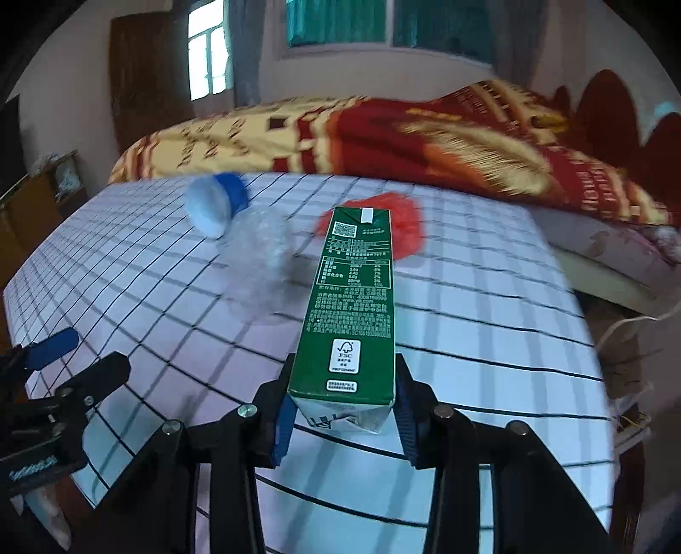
The vector from the spot at (x=424, y=101) to the green carton at (x=353, y=307) has a length of 189.8 centimetres.
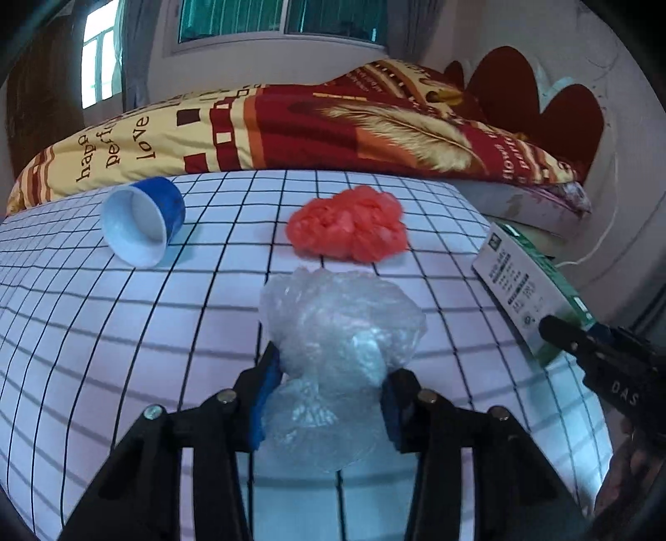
The vector from the checked table at (x=124, y=333) to the crumpled red plastic bag at (x=347, y=229) has a length of 19.5 centimetres.
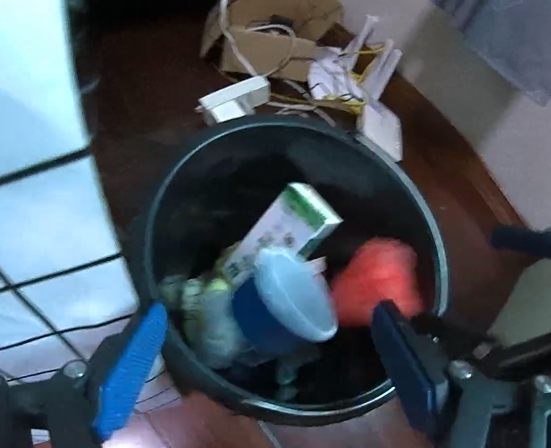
The vector from the spot at (x=117, y=313) to the red bag at (x=380, y=277) has a length of 19.7 centimetres.
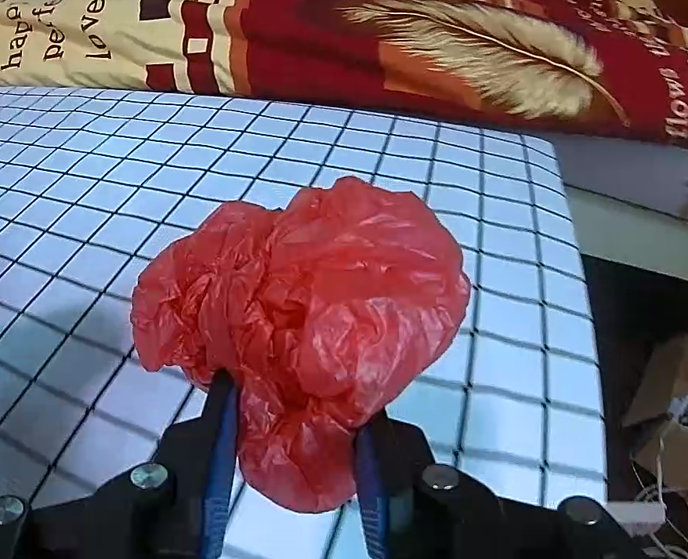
The vector from the spot at (x=517, y=251) to the spot at (x=371, y=295) has a length of 26.8 centimetres.
